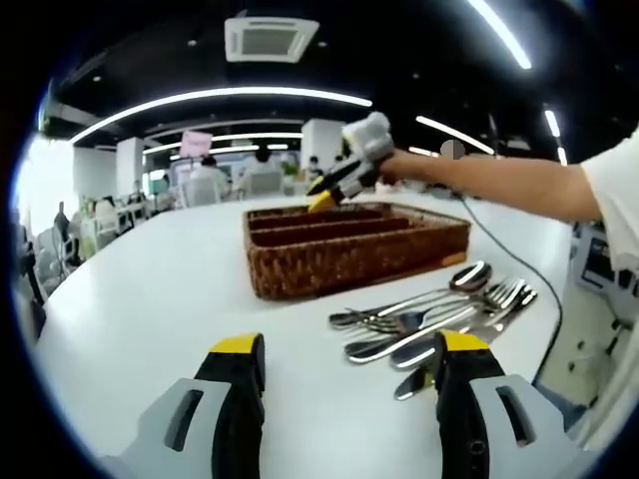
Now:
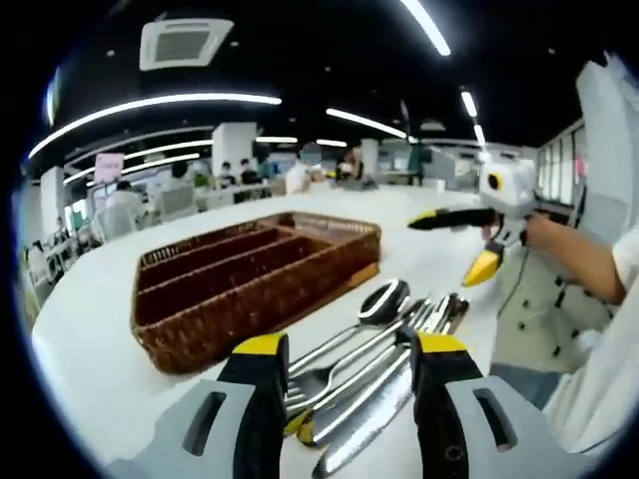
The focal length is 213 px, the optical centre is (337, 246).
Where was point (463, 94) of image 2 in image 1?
[547, 112]
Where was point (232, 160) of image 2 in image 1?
[320, 155]
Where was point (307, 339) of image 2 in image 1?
[404, 293]
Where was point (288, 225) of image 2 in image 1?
[386, 211]
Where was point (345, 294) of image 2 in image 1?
[438, 269]
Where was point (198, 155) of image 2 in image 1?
[286, 146]
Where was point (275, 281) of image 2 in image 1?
[386, 240]
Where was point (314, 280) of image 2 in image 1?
[414, 250]
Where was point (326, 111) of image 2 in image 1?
[416, 118]
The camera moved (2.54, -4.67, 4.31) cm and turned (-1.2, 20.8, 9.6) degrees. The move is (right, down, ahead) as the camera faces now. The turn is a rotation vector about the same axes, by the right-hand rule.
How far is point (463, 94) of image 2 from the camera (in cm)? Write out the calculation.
In image 1: (547, 112)
Lens distortion: too large to triangulate
Estimated depth ~ 257.7 cm
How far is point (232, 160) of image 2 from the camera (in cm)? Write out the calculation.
In image 1: (320, 155)
Lens distortion: too large to triangulate
Estimated depth ~ 325.0 cm
